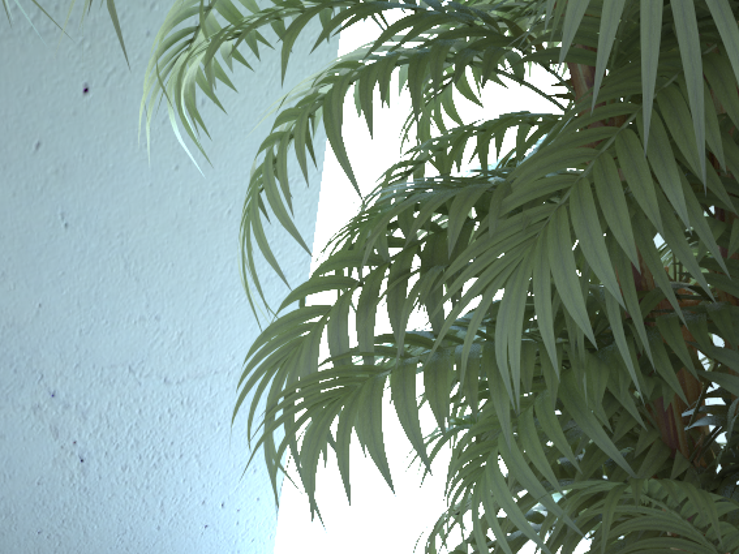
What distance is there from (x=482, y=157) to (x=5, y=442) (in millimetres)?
1353

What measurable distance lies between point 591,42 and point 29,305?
1.31 metres

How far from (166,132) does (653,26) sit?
134 cm

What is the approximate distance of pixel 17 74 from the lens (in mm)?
1613

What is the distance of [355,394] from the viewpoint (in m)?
0.77

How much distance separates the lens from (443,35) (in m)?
0.88

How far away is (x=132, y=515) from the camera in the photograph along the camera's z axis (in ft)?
7.90

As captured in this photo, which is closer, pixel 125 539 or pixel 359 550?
pixel 125 539

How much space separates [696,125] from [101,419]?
1.79 meters

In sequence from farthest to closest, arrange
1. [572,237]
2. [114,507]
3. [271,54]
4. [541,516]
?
[114,507] > [271,54] > [541,516] > [572,237]

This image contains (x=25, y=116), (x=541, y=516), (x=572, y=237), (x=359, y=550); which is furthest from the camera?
(x=359, y=550)

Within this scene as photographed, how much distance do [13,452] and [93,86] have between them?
807 mm

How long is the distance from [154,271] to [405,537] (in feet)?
4.56

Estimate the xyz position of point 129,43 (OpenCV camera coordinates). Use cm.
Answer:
(-35, -34, 166)

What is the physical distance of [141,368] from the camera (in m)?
2.12

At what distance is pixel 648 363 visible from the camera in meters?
0.94

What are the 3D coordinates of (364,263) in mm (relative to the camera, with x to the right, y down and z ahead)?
(-4, -9, 787)

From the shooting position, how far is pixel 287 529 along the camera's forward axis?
3.15 meters

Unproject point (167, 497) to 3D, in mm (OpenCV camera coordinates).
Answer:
(-425, 464, 2415)

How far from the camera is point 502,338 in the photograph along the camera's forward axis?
28.7 inches

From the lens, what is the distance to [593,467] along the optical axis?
3.12 ft

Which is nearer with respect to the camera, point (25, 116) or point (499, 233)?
point (499, 233)

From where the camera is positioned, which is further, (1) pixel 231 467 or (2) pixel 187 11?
(1) pixel 231 467
